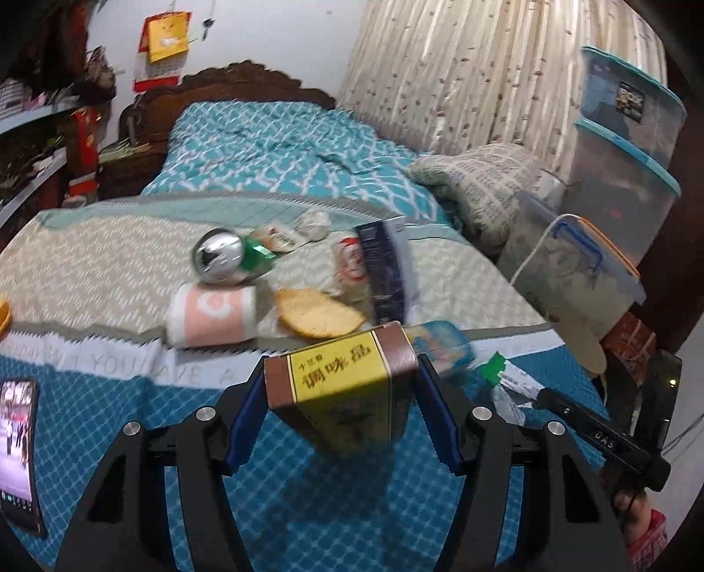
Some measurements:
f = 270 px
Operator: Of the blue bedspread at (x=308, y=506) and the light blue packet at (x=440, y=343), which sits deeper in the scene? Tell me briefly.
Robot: The light blue packet is more distant.
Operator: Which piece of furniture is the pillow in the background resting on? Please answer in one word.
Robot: Bed
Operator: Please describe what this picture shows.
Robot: A black gripper holds a small box in a bedroom, above a patterned cloth scattered with assorted packages and other items, with a bed and stacked plastic bins in the background.
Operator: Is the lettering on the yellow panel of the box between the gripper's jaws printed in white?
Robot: No, the lettering on the yellow panel is dark.
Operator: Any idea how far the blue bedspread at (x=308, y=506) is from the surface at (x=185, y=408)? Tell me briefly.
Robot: Close to 12.5 cm.
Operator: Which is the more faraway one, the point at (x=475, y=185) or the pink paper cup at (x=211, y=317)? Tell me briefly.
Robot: The point at (x=475, y=185) sits farther back.
